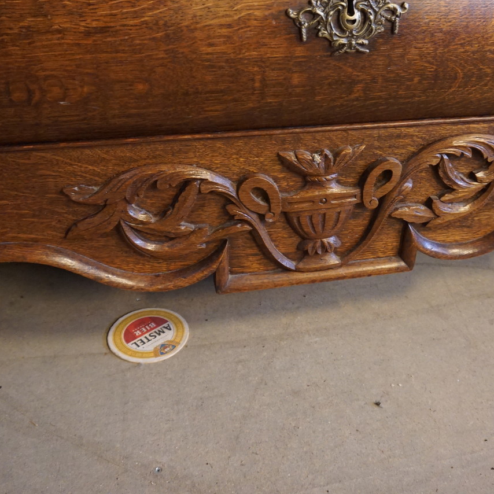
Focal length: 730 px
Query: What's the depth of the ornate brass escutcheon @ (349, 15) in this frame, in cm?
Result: ~72.7 cm
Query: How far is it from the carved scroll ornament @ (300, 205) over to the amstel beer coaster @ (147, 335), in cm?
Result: ~27.9 cm
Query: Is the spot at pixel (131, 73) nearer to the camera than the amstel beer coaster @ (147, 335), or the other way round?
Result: the spot at pixel (131, 73)
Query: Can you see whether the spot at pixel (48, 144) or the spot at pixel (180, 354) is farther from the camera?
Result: the spot at pixel (180, 354)
